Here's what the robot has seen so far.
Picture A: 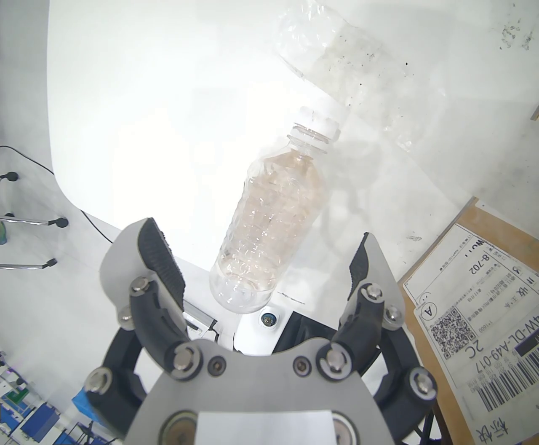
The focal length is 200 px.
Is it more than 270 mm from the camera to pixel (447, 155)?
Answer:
no
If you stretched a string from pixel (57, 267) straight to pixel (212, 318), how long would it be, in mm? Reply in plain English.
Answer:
A string stretched from pixel (57, 267) to pixel (212, 318) would measure 1277 mm.
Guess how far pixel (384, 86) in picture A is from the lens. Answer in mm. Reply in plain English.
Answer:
Measured from the camera, pixel (384, 86) in picture A is 144 mm away.
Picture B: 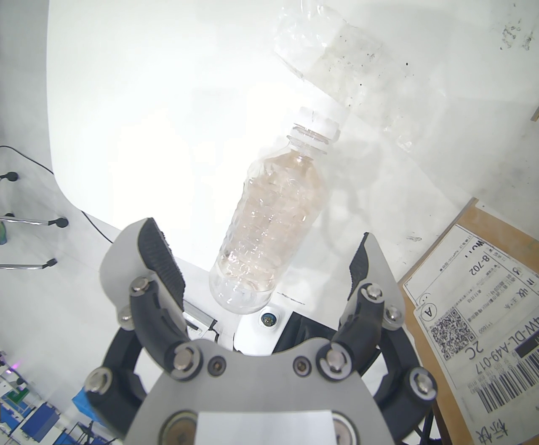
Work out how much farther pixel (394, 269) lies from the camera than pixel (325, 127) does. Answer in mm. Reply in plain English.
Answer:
Taking pixel (325, 127) as the reference, pixel (394, 269) is farther away by 75 mm.
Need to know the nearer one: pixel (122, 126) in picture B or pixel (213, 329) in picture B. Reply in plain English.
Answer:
When pixel (122, 126) in picture B and pixel (213, 329) in picture B are compared by distance to the camera, the closer is pixel (122, 126) in picture B.
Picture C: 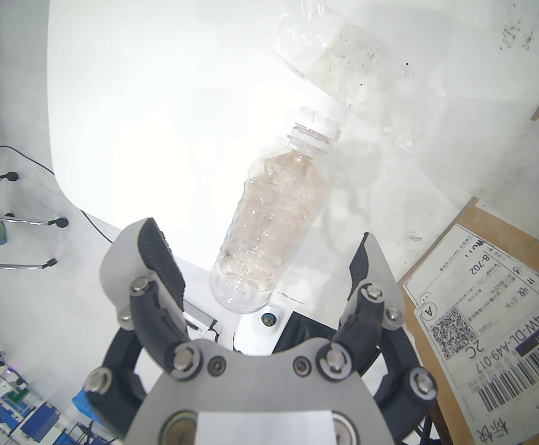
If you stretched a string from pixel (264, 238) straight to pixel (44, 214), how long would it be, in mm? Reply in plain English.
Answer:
The distance from pixel (264, 238) to pixel (44, 214) is 1801 mm.
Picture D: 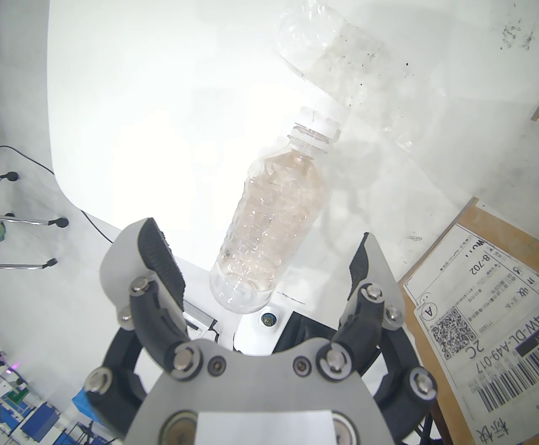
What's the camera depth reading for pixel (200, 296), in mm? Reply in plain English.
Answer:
Relative to the camera, pixel (200, 296) sits at a depth of 1219 mm.
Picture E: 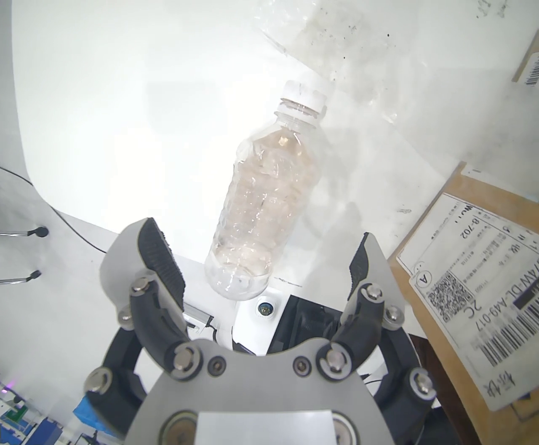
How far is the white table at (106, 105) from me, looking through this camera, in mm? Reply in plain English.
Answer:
The camera's distance to the white table at (106, 105) comes out to 183 mm.
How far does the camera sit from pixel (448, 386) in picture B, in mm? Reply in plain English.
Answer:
Relative to the camera, pixel (448, 386) in picture B sits at a depth of 114 mm.
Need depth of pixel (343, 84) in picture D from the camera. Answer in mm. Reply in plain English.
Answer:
Measured from the camera, pixel (343, 84) in picture D is 150 mm away.
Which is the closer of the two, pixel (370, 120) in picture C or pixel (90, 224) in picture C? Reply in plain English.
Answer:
Of pixel (370, 120) in picture C and pixel (90, 224) in picture C, the camera is closer to pixel (370, 120) in picture C.
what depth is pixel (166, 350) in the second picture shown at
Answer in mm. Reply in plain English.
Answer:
The depth of pixel (166, 350) in the second picture shown is 62 mm.
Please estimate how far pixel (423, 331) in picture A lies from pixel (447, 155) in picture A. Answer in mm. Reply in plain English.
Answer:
As the crow flies, pixel (423, 331) in picture A to pixel (447, 155) in picture A is 143 mm.
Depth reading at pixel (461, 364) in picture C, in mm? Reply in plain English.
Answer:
The distance from the camera to pixel (461, 364) in picture C is 114 mm.
